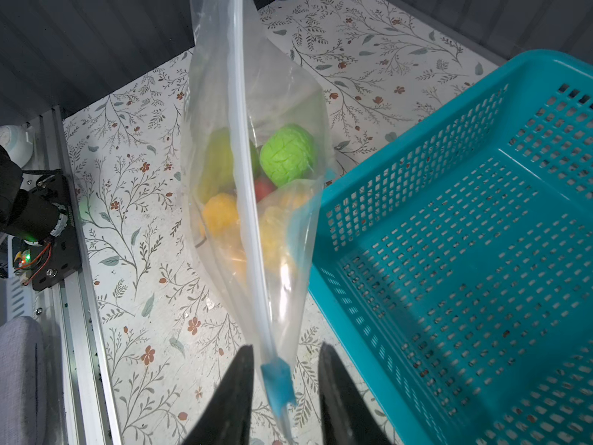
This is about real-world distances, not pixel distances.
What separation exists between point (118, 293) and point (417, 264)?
0.399m

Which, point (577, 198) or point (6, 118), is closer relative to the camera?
point (577, 198)

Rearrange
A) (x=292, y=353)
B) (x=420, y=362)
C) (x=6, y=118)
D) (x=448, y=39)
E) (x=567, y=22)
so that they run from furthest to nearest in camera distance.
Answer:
(x=6, y=118) > (x=448, y=39) > (x=567, y=22) > (x=420, y=362) > (x=292, y=353)

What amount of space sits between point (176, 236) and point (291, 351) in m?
0.323

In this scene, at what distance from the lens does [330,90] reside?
17.37 inches

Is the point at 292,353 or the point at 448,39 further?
the point at 448,39

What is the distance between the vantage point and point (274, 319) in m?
0.102

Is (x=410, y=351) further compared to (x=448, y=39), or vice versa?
(x=448, y=39)

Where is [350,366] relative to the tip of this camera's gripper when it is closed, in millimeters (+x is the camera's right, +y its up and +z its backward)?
(63, -97, -182)

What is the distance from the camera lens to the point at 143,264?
35.6 centimetres

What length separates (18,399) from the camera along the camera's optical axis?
10.63 inches

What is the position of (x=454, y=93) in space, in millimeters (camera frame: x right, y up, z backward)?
(251, 193, -403)

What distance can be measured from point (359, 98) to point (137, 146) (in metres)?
0.409

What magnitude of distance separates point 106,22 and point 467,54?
69.1 centimetres

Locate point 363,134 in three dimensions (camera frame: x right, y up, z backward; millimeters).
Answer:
(105, 131, -396)

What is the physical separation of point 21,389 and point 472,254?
0.539m

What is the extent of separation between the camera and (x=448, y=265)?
0.994ft

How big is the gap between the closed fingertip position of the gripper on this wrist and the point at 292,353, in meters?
0.005

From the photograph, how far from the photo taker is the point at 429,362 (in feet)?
0.881

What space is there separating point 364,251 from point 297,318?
9.00 inches

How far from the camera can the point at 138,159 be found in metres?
0.438

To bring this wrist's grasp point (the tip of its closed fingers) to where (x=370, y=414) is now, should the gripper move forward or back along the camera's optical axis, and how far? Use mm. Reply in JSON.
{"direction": "back", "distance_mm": 28}

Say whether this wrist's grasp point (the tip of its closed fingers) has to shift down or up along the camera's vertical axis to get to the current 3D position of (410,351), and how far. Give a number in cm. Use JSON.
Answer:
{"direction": "down", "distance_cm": 8.0}

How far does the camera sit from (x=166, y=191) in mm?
402

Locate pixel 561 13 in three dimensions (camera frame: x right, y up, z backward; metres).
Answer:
(0.369, 0.273, -0.358)

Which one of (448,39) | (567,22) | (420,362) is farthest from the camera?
(448,39)

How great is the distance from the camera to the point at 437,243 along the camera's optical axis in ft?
1.031
